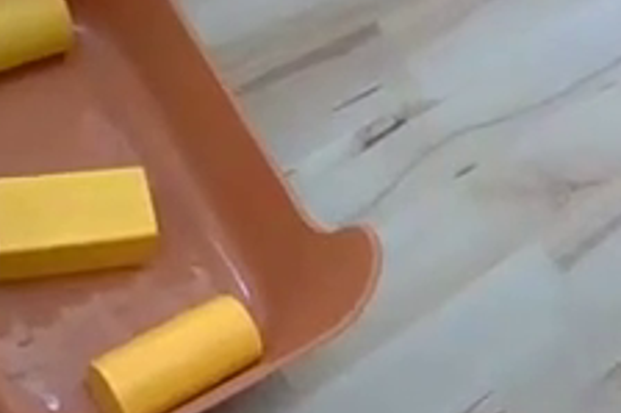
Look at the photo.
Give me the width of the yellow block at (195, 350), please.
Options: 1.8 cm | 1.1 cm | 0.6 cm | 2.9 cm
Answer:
2.9 cm
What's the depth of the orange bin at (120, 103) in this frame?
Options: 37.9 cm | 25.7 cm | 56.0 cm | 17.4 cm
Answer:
37.9 cm
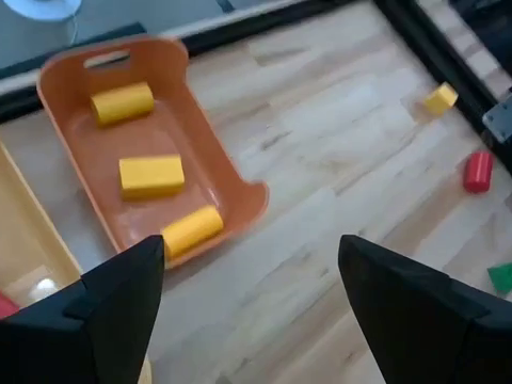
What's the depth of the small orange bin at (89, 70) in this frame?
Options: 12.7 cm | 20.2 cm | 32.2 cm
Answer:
32.2 cm
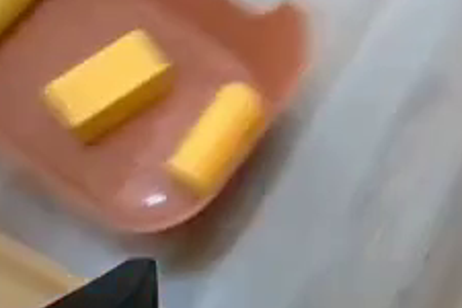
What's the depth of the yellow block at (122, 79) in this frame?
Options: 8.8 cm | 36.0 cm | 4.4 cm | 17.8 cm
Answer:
36.0 cm
